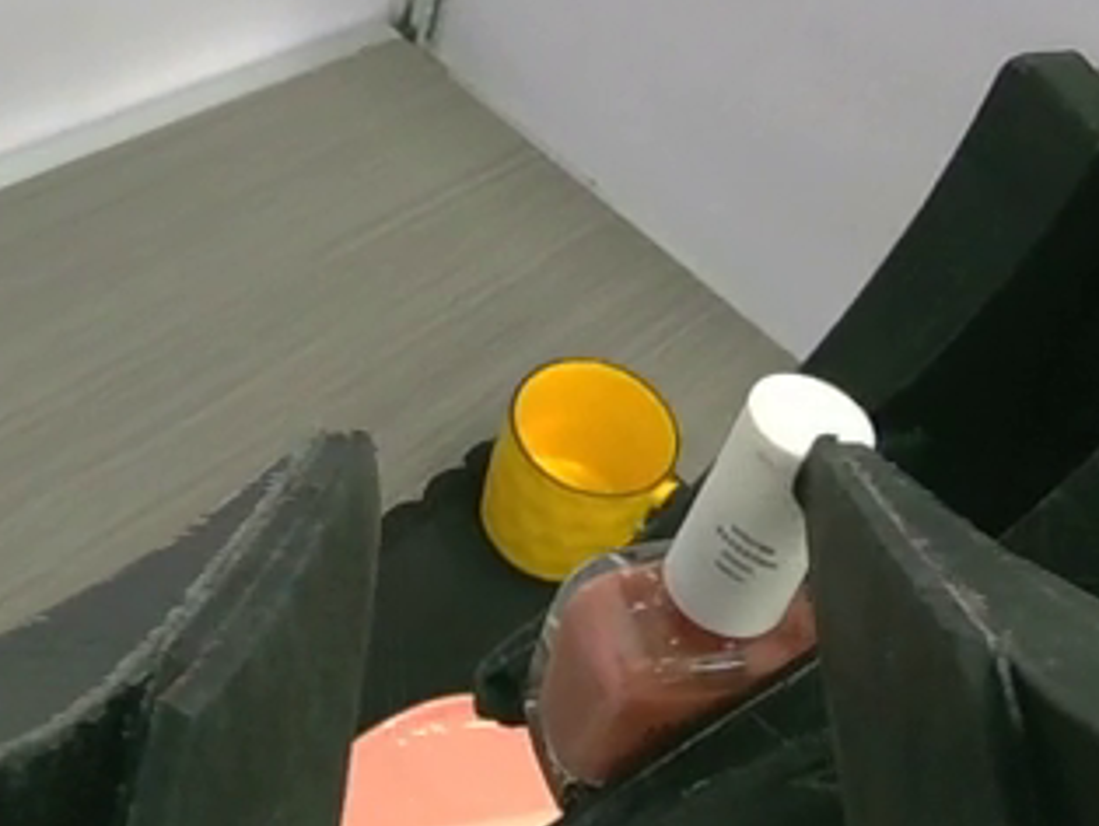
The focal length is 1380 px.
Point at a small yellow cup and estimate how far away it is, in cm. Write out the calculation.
Location: (586, 460)
Endpoints: (544, 579), (620, 368)
Span in the image = sqrt((620 - 544)**2 + (579 - 368)**2) = 224 px
Real span ~ 11.5 cm
Depth = focal length * real span / span in the image = 1380 * 11.5 / 224 = 70.8 cm
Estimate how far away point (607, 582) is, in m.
0.18
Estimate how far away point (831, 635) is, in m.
0.14
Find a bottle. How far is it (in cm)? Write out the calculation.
Location: (663, 635)
Endpoints: (653, 547), (778, 670)
Span in the image = sqrt((778 - 653)**2 + (670 - 547)**2) = 175 px
Real span ~ 2.2 cm
Depth = focal length * real span / span in the image = 1380 * 2.2 / 175 = 17.3 cm
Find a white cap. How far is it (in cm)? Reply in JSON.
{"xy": [740, 547], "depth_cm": 15.9}
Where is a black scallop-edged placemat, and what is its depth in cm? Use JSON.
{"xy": [453, 600], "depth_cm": 69.3}
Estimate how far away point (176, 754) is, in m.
0.08
